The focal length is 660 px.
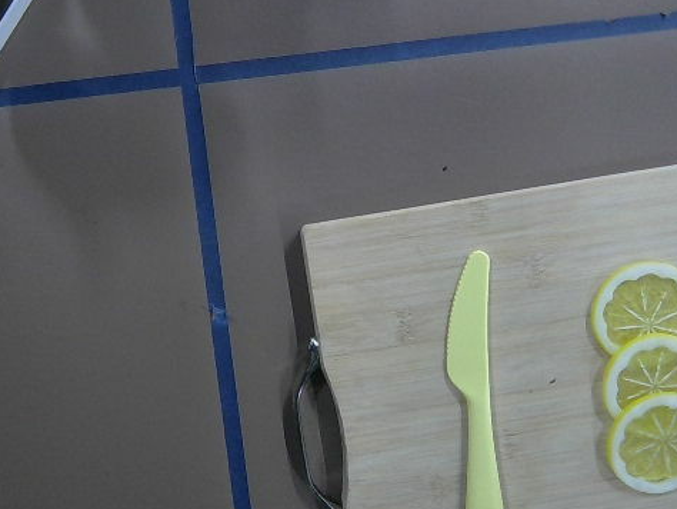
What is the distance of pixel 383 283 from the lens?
1.201 feet

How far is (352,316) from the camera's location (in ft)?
1.199

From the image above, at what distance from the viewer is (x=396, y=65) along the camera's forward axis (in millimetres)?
375

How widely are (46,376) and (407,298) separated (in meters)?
0.208

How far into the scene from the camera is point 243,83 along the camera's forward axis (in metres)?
0.370

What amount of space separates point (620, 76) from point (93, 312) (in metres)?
0.324

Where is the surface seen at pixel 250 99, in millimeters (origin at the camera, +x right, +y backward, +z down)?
(-49, -370, -86)

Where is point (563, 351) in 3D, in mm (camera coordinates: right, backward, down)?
(124, -375, 53)

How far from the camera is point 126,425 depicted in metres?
0.369

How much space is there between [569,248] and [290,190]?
0.513 ft

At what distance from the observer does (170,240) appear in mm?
369

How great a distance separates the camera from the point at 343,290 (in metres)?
0.365

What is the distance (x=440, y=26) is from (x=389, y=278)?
143 mm

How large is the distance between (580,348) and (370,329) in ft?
0.383

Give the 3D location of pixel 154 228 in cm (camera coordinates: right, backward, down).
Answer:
(-10.3, -36.8, -1.5)

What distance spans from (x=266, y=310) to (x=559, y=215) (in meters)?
0.170

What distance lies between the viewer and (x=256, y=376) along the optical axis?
37.4cm

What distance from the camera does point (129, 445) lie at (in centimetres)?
37.0
